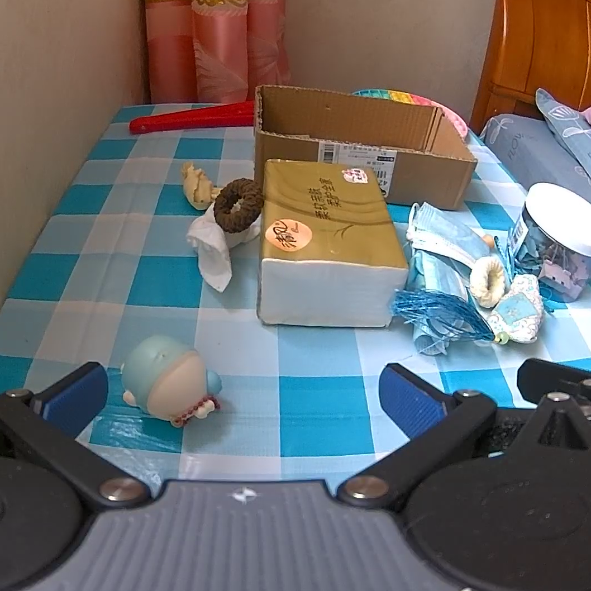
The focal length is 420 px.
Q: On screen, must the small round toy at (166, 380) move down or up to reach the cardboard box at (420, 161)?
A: up
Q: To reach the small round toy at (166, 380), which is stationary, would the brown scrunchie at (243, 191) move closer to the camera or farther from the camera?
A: closer
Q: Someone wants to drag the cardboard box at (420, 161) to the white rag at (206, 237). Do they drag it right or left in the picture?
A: left
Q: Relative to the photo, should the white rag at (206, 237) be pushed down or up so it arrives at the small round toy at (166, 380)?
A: down
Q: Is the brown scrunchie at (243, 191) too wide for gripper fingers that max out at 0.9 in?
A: yes
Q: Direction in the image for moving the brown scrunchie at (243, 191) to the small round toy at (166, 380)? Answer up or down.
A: down
